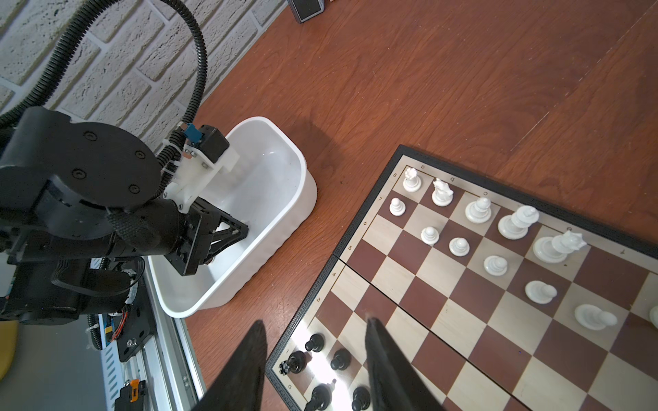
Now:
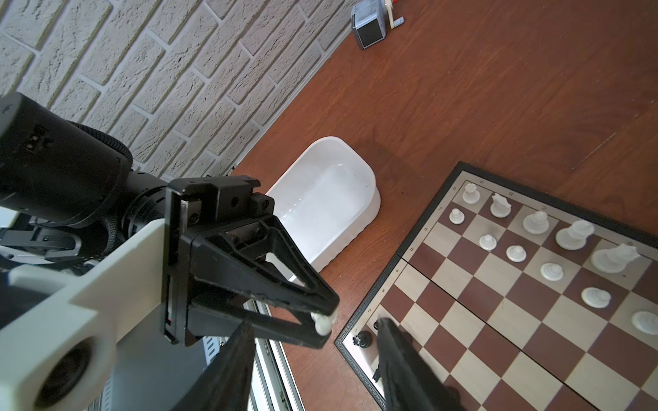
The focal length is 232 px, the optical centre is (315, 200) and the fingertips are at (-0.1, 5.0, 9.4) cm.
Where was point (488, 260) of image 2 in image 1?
[430, 255]
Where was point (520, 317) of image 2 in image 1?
[465, 321]
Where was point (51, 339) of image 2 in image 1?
out of view
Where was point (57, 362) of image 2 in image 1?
out of view
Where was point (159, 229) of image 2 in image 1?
out of view
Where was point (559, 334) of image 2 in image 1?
[504, 337]
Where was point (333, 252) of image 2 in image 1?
[262, 256]
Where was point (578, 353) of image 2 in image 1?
[524, 358]
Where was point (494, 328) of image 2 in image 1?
[438, 336]
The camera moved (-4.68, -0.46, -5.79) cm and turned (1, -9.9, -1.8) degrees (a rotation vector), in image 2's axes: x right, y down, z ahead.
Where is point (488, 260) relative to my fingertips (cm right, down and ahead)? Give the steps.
In image 1: (430, 255)
Lens distortion: small, but non-square pixels can throw off triangulation
Depth by eye ≈ 25.8 cm
Right of the camera ≈ 19.4 cm
Down from the camera ≈ 6.3 cm
From the fingertips = (right, down, depth) - fingertips = (19.4, 6.3, 25.8) - (-0.1, 5.0, 9.4) = (19.5, 1.3, 16.4) cm
Between the fingers? no
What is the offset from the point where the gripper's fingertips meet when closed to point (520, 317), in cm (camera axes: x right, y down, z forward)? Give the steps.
In image 1: (465, 321)
Lens distortion: small
Corrected for the turn = (465, 321) rotated by (-1, 9.9, 1.8) degrees = (527, 350)
Disparity in y = 350 - 317 = 33 px
Pixels from centre = 350 - 200 = 150 px
Depth = (focal length × move down - pixels from centre × move ahead) / disparity = (232 × (-0.46) - 150 × (-5.79)) / 33 = (-106.72 - (-868.5)) / 33 = 761.78 / 33 = 23.1 cm
Right of the camera ≈ 20.6 cm
Down from the camera ≈ 11.0 cm
From the fingertips = (right, down, depth) - fingertips = (20.6, 11.0, 23.1) - (-0.1, 5.0, 9.4) = (20.7, 6.0, 13.7) cm
Between the fingers? no
